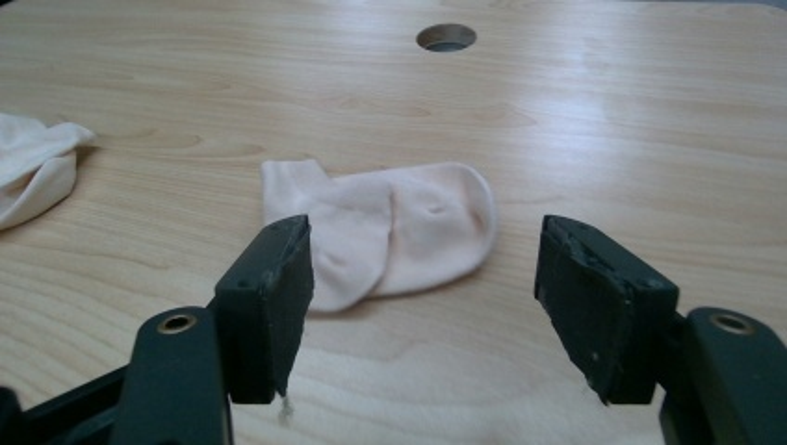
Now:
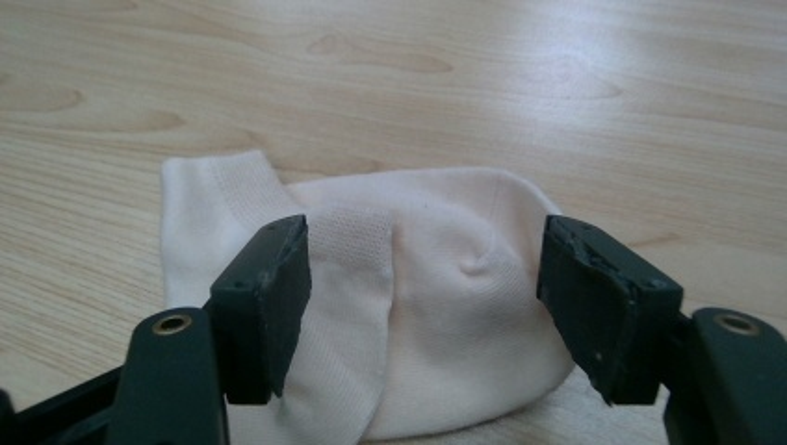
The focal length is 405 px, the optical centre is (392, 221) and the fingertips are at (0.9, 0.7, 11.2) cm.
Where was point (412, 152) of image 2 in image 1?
[405, 160]
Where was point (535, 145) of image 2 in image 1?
[480, 153]
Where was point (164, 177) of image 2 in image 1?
[263, 170]
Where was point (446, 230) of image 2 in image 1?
[421, 192]
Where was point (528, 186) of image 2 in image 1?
[471, 171]
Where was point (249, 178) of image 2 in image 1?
[308, 173]
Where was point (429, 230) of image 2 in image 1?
[413, 195]
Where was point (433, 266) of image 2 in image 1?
[413, 208]
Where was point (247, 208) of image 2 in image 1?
[308, 187]
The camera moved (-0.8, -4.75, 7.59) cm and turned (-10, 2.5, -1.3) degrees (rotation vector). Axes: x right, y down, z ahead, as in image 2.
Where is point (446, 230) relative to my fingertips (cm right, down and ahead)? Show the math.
In image 1: (421, 192)
Lens distortion: small
With the camera's turn undone = (421, 192) rotated by (10, -2.5, 1.3) degrees = (405, 120)
Parallax in y = 120 - 230 = -110 px
Pixels from centre = 120 - 221 = -101 px
Depth = (focal length * move down - pixels from centre * move ahead) / parallax = (405 * (-4.75) - (-101) * 7.59) / (-110) = (-1923.75 - (-766.59)) / (-110) = -1157.16 / (-110) = 10.5 cm
Right of the camera = (x - centre x) * depth / focal length = (446 - 392) * 10.5 / 405 = 1.4 cm
Down from the camera = (y - centre y) * depth / focal length = (230 - 221) * 10.5 / 405 = 0.2 cm
From the fingertips = (right, down, depth) - fingertips = (1.4, 0.2, 10.5) - (0.9, 0.7, 11.2) = (0.5, -0.5, -0.7) cm
Between the fingers? yes
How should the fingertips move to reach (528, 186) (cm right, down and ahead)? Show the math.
In image 1: (471, 171)
Lens distortion: small
With the camera's turn undone = (471, 171) rotated by (10, -2.5, 1.3) degrees = (457, 99)
Parallax in y = 99 - 186 = -87 px
Pixels from centre = 99 - 221 = -122 px
Depth = (focal length * move down - pixels from centre * move ahead) / parallax = (405 * (-4.75) - (-122) * 7.59) / (-87) = (-1923.75 - (-925.98)) / (-87) = -997.77 / (-87) = 11.5 cm
Right of the camera = (x - centre x) * depth / focal length = (528 - 392) * 11.5 / 405 = 3.9 cm
Down from the camera = (y - centre y) * depth / focal length = (186 - 221) * 11.5 / 405 = -1.0 cm
From the fingertips = (right, down, depth) - fingertips = (3.9, -1.0, 11.5) - (0.9, 0.7, 11.2) = (3.0, -1.7, 0.3) cm
Between the fingers? maybe
